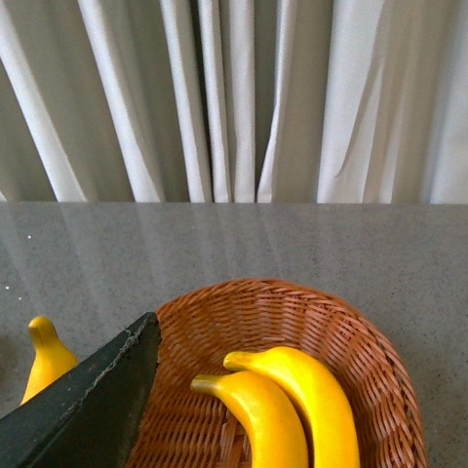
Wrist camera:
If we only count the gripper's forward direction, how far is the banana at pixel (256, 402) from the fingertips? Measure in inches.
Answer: Roughly 4.4 inches.
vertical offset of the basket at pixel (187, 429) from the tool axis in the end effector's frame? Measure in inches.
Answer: Down by 8.7 inches.
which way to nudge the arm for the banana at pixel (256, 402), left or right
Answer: Left.
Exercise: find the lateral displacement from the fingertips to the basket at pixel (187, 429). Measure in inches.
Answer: Left by 3.5 inches.
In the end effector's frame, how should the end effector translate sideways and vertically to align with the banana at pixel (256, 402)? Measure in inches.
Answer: Left by 1.3 inches and down by 7.0 inches.
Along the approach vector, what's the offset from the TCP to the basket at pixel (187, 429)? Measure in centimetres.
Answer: Roughly 11.6 centimetres.
